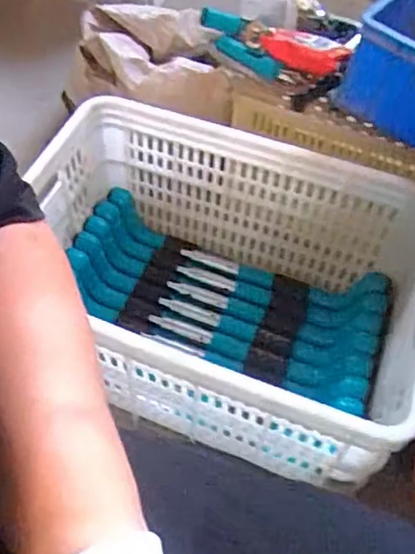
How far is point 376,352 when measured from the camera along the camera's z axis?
2.771 ft

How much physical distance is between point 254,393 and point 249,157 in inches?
14.12

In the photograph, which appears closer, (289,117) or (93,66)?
(289,117)

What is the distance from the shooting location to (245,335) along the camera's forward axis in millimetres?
914

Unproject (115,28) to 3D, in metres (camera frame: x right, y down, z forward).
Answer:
(-0.162, -0.438, 0.998)

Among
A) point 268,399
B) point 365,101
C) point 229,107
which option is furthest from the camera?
point 229,107

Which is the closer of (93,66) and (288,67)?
(288,67)

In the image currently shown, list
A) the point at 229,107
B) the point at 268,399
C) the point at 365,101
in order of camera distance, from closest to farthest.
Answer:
the point at 268,399 < the point at 365,101 < the point at 229,107

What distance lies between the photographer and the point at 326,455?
0.682m

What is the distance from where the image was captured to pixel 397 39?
2.383ft

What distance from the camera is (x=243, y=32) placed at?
0.905 metres

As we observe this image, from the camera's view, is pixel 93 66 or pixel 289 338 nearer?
pixel 289 338

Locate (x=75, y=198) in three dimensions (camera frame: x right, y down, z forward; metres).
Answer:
(-0.196, -0.117, 0.856)

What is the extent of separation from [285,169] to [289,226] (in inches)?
4.89

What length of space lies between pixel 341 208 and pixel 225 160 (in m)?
0.180

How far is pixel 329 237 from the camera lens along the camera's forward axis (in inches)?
35.43

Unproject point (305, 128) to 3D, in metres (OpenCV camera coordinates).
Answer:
(0.152, -0.231, 0.908)

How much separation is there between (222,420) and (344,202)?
13.65 inches

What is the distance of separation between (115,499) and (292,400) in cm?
36.7

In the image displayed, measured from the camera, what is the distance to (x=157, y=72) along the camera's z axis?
959 mm

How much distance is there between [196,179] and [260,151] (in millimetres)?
136

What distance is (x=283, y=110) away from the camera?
0.911 metres

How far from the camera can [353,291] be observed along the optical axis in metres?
0.938
